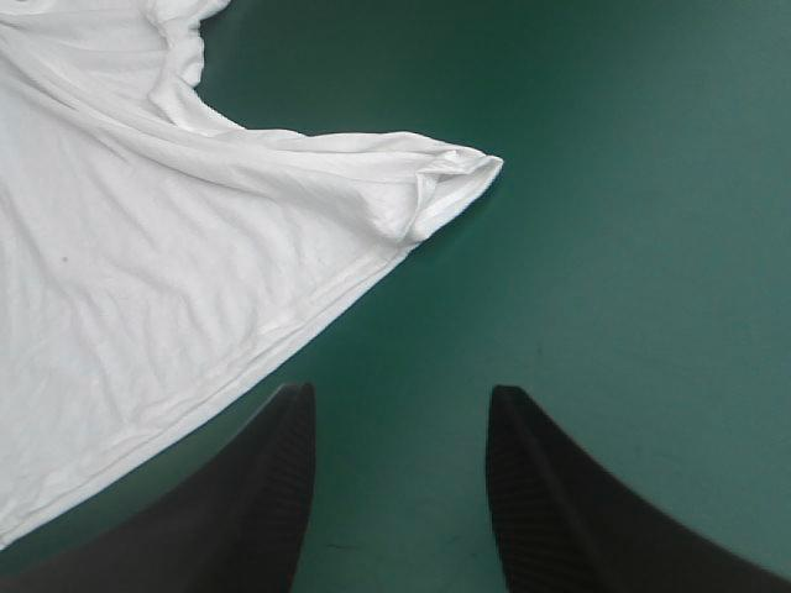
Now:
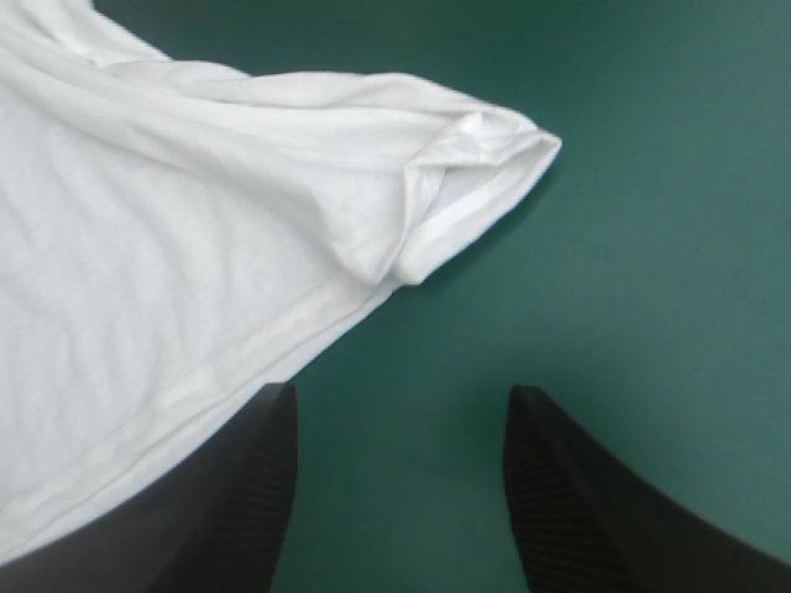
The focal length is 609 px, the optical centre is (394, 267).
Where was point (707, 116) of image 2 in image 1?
[580, 148]
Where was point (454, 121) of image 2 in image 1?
[440, 154]
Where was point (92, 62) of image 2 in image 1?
[199, 134]
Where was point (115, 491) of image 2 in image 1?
[227, 394]
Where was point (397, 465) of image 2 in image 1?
[418, 353]
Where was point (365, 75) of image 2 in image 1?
[384, 133]
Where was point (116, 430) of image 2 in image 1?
[226, 356]
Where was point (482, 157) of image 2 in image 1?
[459, 169]
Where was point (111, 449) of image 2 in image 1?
[223, 368]
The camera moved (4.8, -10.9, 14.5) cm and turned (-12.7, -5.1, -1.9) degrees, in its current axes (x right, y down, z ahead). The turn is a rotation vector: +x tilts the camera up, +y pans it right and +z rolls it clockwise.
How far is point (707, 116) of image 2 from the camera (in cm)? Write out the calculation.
Match in image 1: (580, 148)
Lens distortion: small
With the camera's turn undone = (580, 148) rotated by (12.7, 5.1, 1.9) degrees = (664, 0)
Disparity in y = 0 − 116 = -116 px
Pixels from centre = 0 − 267 = -267 px
Depth = (focal length × move down − pixels from centre × move ahead) / disparity = (609 × (-10.9) − (-267) × 14.5) / (-116) = (-6638.1 − (-3871.5)) / (-116) = -2766.6 / (-116) = 23.8 cm
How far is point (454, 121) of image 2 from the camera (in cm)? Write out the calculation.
Match in image 1: (440, 154)
Lens distortion: small
With the camera's turn undone = (440, 154) rotated by (12.7, 5.1, 1.9) degrees = (507, 6)
Disparity in y = 6 − 121 = -115 px
Pixels from centre = 6 − 267 = -261 px
Depth = (focal length × move down − pixels from centre × move ahead) / disparity = (609 × (-10.9) − (-261) × 14.5) / (-115) = (-6638.1 − (-3784.5)) / (-115) = -2853.6 / (-115) = 24.8 cm
